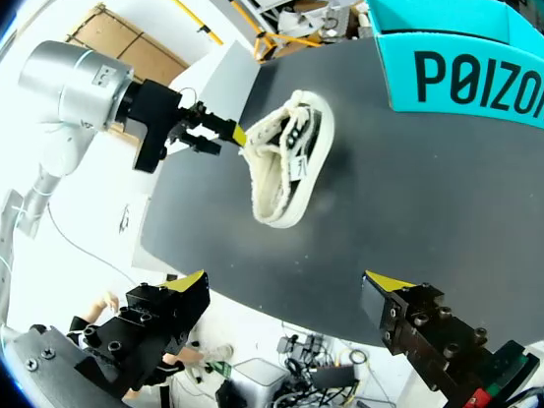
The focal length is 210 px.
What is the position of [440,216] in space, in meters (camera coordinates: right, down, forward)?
(0.224, 0.018, 0.211)

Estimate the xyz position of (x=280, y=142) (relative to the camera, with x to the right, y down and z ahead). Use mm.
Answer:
(12, -87, 284)

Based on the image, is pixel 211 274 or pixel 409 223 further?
pixel 211 274

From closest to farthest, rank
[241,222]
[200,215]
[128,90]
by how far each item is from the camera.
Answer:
[128,90], [241,222], [200,215]

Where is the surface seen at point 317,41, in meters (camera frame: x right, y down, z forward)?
(0.440, -1.711, 1.661)

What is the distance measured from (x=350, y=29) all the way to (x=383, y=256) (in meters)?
1.769

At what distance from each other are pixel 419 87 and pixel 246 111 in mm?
428

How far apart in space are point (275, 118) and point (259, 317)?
1.125 m

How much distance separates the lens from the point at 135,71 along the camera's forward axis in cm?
103.3

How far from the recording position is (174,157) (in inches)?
26.77

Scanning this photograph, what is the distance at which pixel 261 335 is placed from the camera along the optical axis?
3.437 feet

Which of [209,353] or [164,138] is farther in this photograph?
[209,353]

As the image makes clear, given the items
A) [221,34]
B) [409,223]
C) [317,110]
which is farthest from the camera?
[221,34]

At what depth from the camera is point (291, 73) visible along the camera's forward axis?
0.483 meters

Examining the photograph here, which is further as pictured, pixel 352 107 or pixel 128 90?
pixel 352 107

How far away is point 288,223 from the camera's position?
0.316m

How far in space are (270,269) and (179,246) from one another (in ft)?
0.948

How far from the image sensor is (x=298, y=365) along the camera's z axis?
0.787 m

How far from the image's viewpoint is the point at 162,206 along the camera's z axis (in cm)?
61.5

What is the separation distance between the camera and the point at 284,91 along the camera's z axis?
0.467 m

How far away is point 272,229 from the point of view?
0.353 m

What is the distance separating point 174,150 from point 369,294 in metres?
0.756

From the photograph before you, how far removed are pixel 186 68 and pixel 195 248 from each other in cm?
162.5
